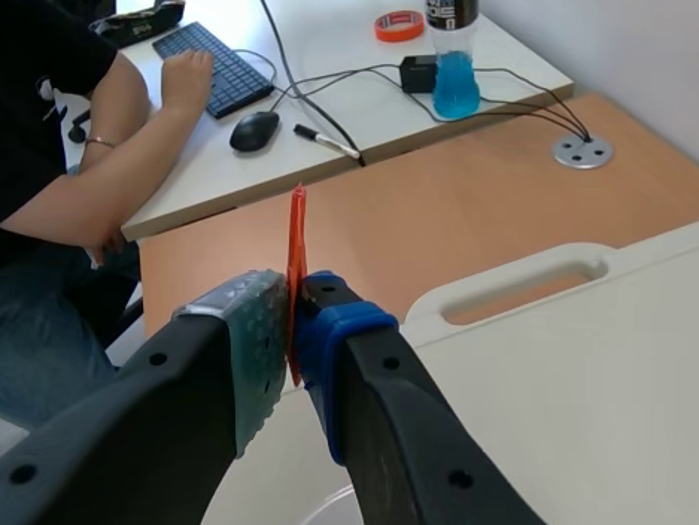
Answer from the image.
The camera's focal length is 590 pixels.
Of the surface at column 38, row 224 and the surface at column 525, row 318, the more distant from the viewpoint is the surface at column 38, row 224.
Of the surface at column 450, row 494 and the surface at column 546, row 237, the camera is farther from the surface at column 546, row 237.
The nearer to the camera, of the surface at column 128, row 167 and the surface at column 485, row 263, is the surface at column 485, row 263.
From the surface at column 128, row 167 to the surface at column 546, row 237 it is 22.4 inches.
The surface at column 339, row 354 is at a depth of 4.0 inches.
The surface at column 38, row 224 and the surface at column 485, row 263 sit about 22.3 inches from each other.
